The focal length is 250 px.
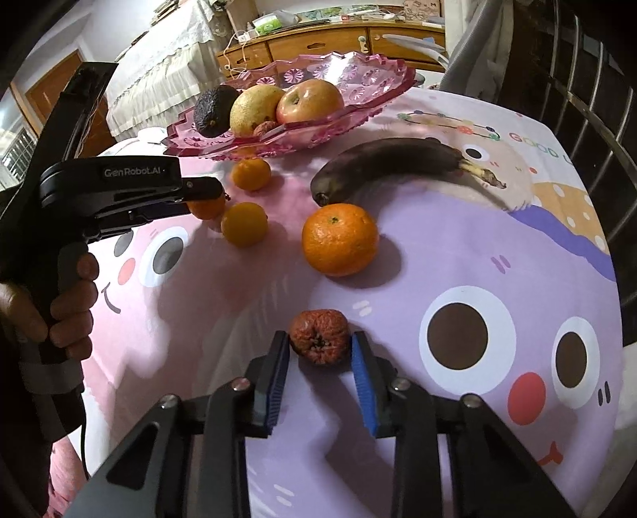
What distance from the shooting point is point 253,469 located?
108 millimetres

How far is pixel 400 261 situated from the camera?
0.153 m

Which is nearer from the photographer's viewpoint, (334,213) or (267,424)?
(267,424)

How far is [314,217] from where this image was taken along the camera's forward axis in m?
0.141

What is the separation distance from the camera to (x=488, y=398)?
10.1cm

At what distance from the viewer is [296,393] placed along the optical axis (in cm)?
12.7

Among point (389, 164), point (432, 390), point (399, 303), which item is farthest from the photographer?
point (389, 164)

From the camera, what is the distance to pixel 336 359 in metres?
0.113

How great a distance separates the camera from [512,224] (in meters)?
0.147

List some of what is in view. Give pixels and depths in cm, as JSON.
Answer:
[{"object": "blackened banana", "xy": [393, 163], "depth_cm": 17.1}, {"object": "shrivelled reddish fruit", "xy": [320, 342], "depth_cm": 11.2}]

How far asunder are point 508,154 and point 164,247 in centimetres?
38.0

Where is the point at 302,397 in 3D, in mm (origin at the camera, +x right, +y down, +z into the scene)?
(-10, 69, 125)

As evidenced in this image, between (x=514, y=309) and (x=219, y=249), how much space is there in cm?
22.5

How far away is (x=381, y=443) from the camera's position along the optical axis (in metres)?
0.105

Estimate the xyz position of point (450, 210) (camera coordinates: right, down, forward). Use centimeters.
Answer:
(10.1, -5.0, 16.4)

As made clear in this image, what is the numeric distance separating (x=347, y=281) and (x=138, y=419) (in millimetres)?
203

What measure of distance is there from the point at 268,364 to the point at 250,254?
10.9cm

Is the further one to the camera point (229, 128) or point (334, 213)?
point (229, 128)
